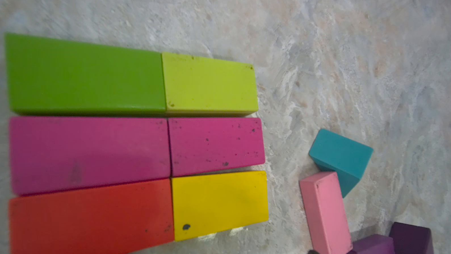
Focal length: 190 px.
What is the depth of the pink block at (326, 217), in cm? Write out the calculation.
True size ≈ 3.2 cm
Edge pixels: (307, 222), (345, 213)
Size in pixels = √((345 − 307)² + (222 − 213)²) = 39 px
Depth = focal length × true size / size in pixels = 190 × 3.2 / 39 = 15.6 cm
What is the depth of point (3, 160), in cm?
8.2
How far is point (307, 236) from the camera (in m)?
0.153
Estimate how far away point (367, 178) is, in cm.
19.6
